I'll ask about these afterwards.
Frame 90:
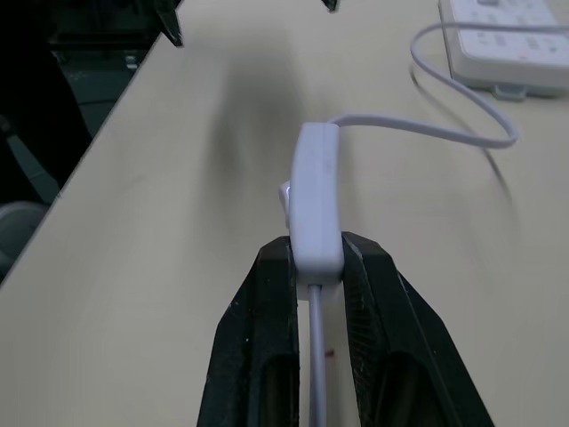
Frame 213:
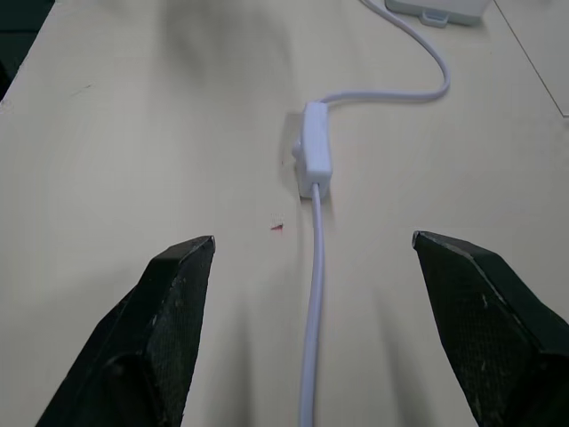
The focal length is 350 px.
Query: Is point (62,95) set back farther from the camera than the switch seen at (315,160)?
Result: yes
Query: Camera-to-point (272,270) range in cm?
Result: 17.9
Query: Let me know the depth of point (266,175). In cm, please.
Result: 20.8
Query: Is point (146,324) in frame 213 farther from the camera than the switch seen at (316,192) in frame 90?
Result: no
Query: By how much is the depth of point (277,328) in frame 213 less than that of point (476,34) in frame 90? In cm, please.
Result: 13.3
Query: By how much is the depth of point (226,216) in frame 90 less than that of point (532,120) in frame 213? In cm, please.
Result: 7.1
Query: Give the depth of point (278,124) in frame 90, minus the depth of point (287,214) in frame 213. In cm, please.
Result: 6.0
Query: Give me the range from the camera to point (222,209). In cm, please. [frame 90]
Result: 20.9
